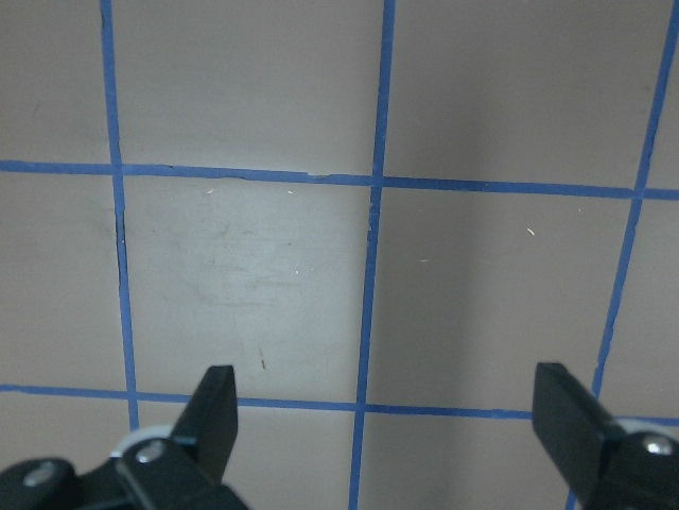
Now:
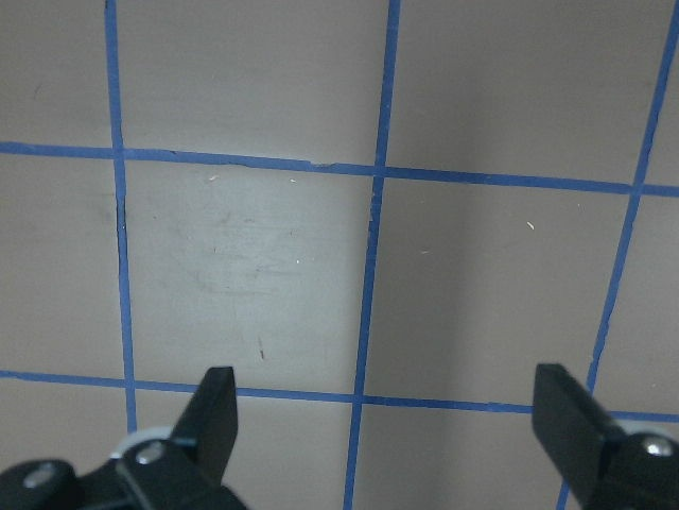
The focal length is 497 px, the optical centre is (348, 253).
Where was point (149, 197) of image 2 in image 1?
[147, 211]
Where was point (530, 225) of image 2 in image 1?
[531, 232]
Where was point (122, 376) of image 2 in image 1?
[124, 388]
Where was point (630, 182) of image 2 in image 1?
[632, 186]
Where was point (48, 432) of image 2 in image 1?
[54, 445]
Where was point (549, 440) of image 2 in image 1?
on the gripper
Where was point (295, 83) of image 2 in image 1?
[290, 95]
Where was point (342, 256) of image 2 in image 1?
[341, 266]
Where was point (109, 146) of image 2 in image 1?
[108, 162]
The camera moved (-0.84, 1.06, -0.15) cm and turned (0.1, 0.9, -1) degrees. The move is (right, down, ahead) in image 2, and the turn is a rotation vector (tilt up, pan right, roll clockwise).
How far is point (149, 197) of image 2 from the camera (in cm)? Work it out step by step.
Match in image 1: (147, 211)
Lens distortion: small
Without the rotation = (147, 211) rotated by (-0.1, -0.9, 1) degrees = (139, 208)
Disparity in y = 208 − 197 = 11 px
Pixels from centre = 208 − 253 = -45 px
Depth = (focal length × move down − pixels from centre × move ahead) / disparity = (497 × 1.06 − (-45) × (-0.15)) / 11 = (526.82 − 6.75) / 11 = 520.07 / 11 = 47.3 cm
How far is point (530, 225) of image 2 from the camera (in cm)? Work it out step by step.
Match in image 1: (531, 232)
Lens distortion: small
Without the rotation = (531, 232) rotated by (-0.1, -0.9, 1) degrees = (523, 236)
Disparity in y = 236 − 225 = 11 px
Pixels from centre = 236 − 253 = -17 px
Depth = (focal length × move down − pixels from centre × move ahead) / disparity = (497 × 1.06 − (-17) × (-0.15)) / 11 = (526.82 − 2.55) / 11 = 524.27 / 11 = 47.7 cm
